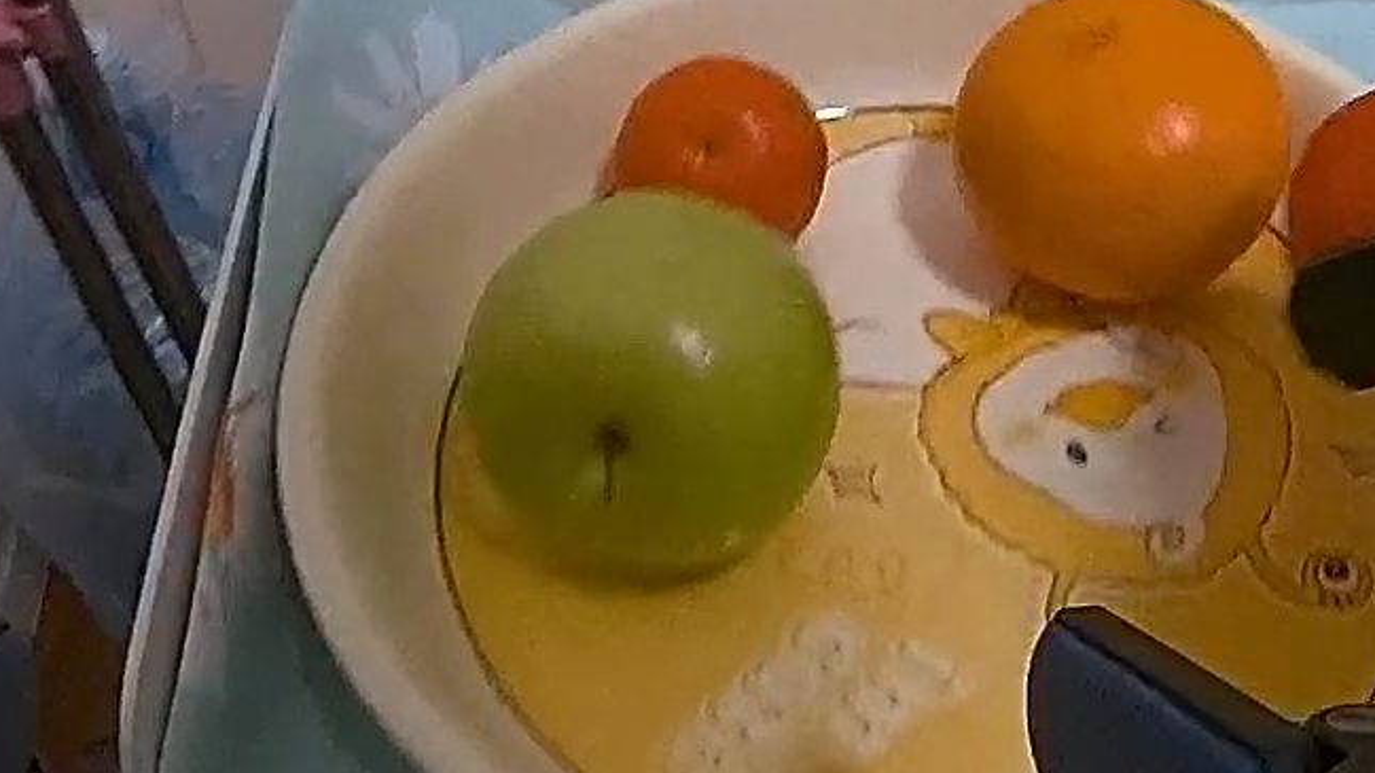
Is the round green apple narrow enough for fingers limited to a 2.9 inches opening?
yes
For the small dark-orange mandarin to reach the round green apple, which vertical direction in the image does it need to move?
down
